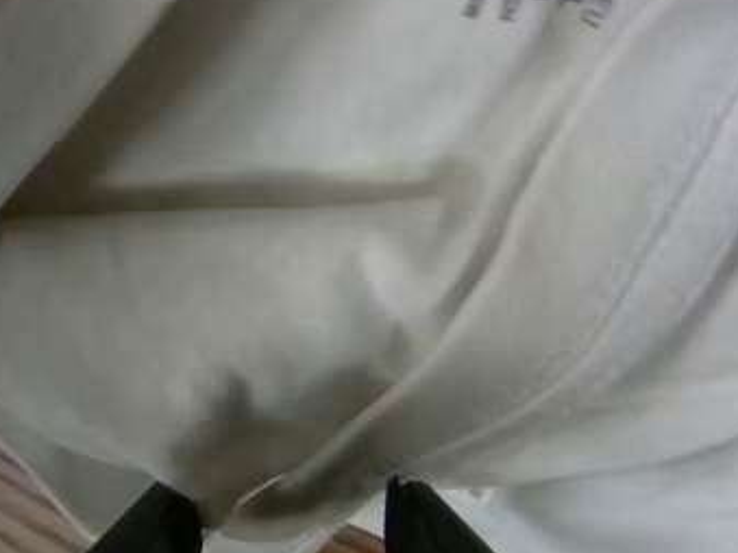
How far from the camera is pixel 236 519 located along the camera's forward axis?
99mm

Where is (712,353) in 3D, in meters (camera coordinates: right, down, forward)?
(0.040, 0.009, 0.087)

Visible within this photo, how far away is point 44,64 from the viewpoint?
0.245ft

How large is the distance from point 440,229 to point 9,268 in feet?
0.19

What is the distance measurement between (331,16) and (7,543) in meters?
0.16

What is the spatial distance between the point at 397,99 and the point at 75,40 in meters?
0.04

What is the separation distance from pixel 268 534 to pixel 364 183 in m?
0.05

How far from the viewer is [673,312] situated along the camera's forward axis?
0.08 meters

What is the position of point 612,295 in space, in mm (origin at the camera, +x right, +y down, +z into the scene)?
(26, 2, 81)

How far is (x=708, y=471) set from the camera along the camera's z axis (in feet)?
0.31

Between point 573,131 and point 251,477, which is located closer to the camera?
point 573,131

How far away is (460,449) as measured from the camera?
3.70 inches

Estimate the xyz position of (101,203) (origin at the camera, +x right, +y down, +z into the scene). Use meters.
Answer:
(-0.035, -0.009, 0.089)

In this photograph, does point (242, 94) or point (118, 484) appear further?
point (118, 484)

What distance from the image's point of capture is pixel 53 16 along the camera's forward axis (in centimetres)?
7.3

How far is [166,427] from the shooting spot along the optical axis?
0.09 m

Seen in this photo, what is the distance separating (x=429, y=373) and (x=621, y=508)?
35 millimetres

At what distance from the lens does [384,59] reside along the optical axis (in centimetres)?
7.7

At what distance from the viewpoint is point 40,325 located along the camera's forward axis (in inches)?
3.57

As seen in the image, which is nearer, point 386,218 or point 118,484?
point 386,218

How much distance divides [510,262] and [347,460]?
35 millimetres
